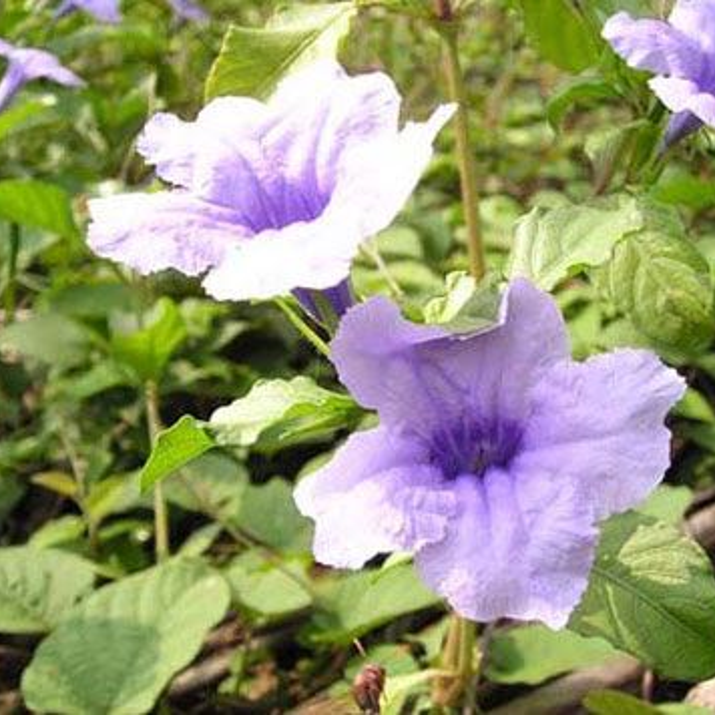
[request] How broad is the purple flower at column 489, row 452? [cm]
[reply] Roughly 5 centimetres.
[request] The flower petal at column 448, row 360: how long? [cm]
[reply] About 3 centimetres.
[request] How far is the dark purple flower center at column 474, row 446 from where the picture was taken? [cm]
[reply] Close to 24 centimetres.
